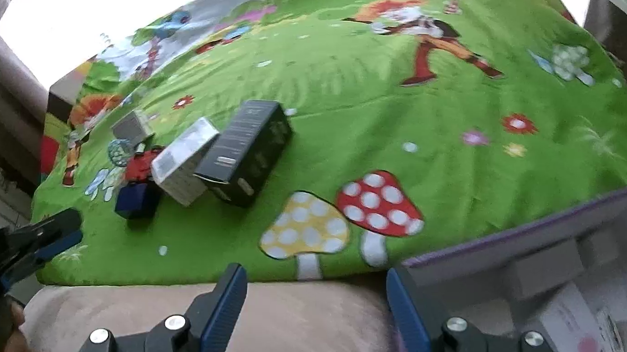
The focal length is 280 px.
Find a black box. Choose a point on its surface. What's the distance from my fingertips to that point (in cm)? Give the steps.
Where the fingertips would meet: pixel (319, 272), depth ≈ 12.9 cm
Black box: pixel (236, 167), depth ≈ 19.3 cm
Ahead = object depth - fingertip depth = 19.3 - 12.9 = 6.4 cm
Right of the fingertips ≈ -5.9 cm
Down from the fingertips ≈ -5.6 cm
Straight-line distance = √(ahead² + right² + down²) = √(6.4² + (-5.9)² + (-5.6)²) = 10.4 cm
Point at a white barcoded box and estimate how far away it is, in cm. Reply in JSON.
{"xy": [172, 169], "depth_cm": 21.0}
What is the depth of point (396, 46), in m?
0.28
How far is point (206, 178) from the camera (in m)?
0.20
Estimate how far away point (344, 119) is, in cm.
24.3
